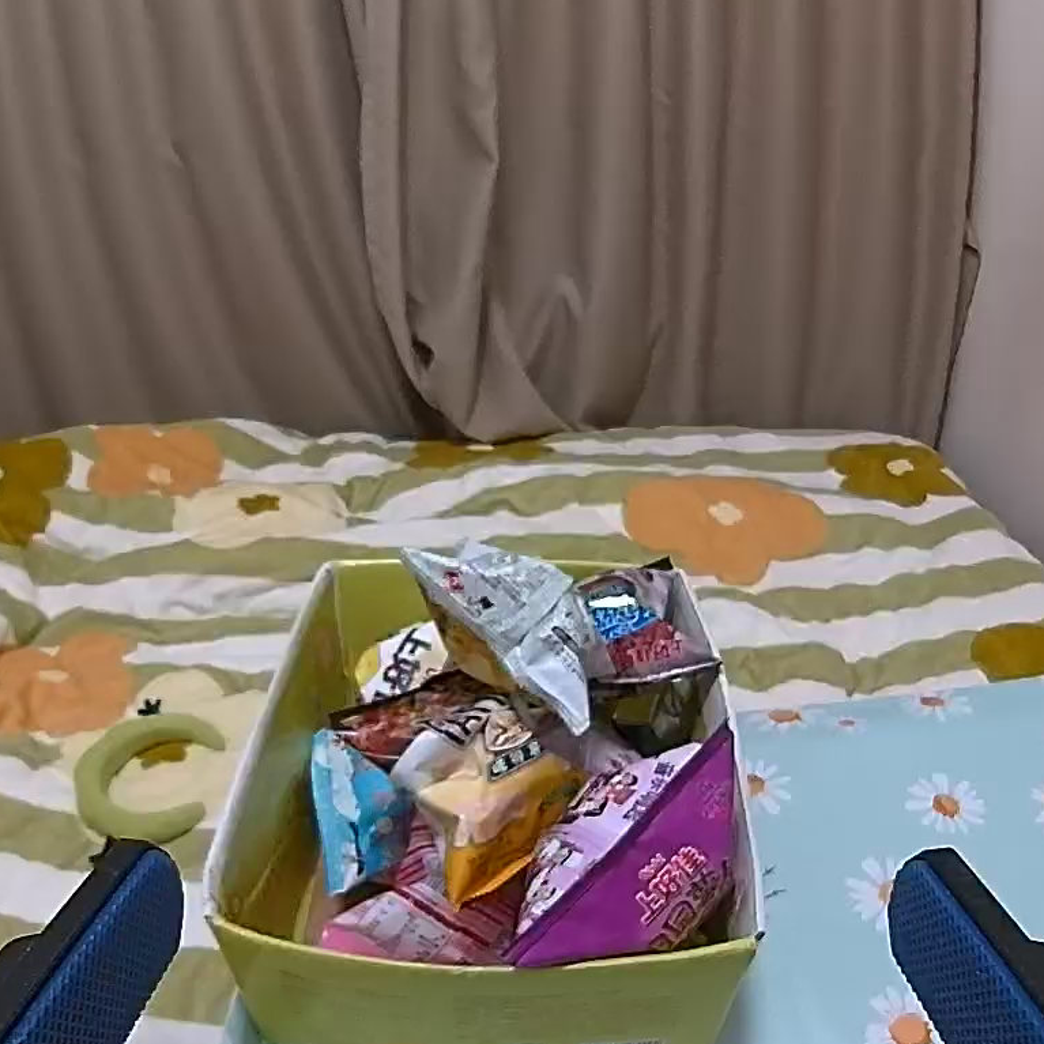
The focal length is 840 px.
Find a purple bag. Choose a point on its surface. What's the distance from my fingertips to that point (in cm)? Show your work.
Where the fingertips would meet: pixel (537, 835), depth: about 13.1 cm
Purple bag: pixel (634, 863), depth: about 35.6 cm
Forward = object depth - fingertip depth = 35.6 - 13.1 = 22.5 cm
Right of the fingertips: about 4.2 cm
Down from the fingertips: about 7.4 cm
Straight-line distance = sqrt(forward^2 + right^2 + down^2) = sqrt(22.5^2 + 4.2^2 + 7.4^2) = 24.1 cm
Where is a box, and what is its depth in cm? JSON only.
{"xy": [649, 1012], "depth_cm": 36.6}
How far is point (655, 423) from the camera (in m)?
1.634
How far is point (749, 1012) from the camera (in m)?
0.448
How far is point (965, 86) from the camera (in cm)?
117.2
